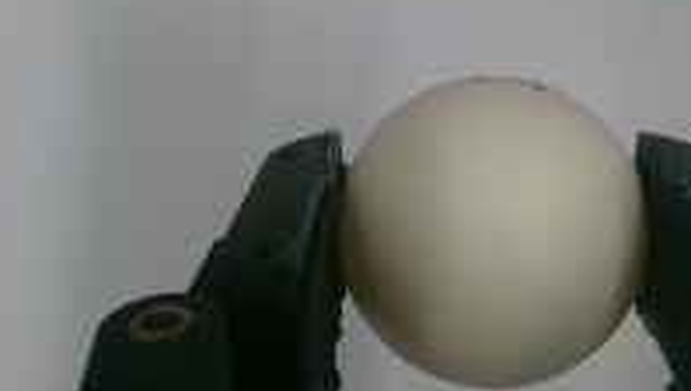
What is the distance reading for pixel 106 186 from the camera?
0.28 meters

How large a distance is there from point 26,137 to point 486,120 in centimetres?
25.2

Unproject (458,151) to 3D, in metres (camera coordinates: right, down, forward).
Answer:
(0.012, -0.005, 0.078)

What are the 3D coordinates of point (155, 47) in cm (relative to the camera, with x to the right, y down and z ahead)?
(-6.9, -5.5, 28.3)

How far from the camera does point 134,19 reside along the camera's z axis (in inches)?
11.23

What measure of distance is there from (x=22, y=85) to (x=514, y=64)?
183 mm

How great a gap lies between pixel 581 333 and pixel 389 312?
2.0cm

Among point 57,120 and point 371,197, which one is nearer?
point 371,197

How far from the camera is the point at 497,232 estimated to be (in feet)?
0.25

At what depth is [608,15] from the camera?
24.8 cm

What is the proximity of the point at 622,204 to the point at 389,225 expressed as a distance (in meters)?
0.03

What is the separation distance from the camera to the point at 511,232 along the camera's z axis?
0.07 metres

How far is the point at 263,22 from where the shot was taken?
27.4 cm

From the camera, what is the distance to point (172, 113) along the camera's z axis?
0.28 meters

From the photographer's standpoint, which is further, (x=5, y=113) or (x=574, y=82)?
(x=5, y=113)

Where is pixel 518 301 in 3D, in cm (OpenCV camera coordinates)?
(1.8, 1.1, 7.6)

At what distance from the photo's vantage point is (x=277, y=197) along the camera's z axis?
8.1 centimetres

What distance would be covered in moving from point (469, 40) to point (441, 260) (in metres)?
0.19

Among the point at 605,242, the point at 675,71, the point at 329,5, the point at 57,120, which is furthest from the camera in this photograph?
the point at 57,120

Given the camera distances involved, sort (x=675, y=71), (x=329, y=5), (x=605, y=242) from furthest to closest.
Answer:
(x=329, y=5) → (x=675, y=71) → (x=605, y=242)

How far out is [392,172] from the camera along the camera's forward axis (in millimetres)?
81

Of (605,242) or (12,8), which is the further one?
(12,8)
